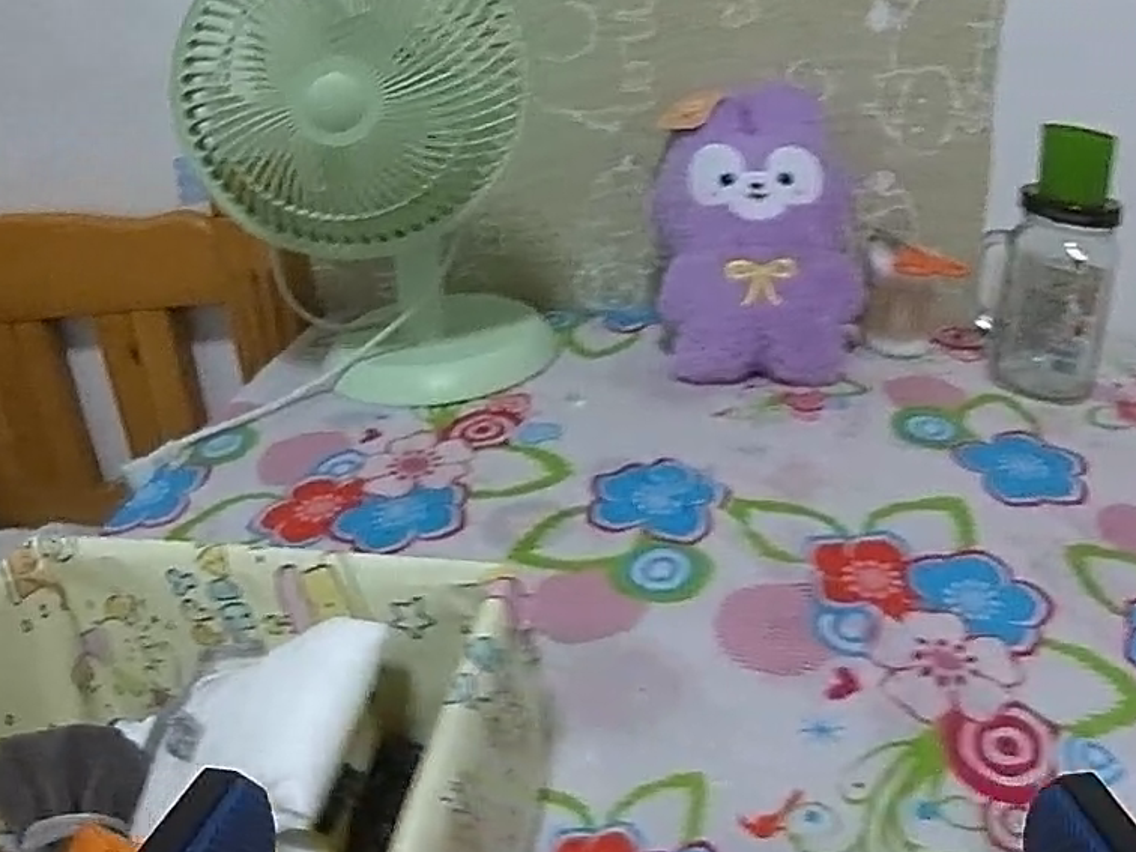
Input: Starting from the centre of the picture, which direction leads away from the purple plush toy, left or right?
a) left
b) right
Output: a)
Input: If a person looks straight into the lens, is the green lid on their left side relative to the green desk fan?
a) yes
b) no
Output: a)
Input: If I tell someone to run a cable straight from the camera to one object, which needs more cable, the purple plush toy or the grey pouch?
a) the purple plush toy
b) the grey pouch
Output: a)
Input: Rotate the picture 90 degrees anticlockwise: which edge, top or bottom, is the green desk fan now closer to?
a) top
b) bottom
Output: b)
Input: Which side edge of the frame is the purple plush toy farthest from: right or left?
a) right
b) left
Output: b)
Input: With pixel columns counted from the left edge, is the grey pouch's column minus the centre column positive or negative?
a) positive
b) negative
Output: b)
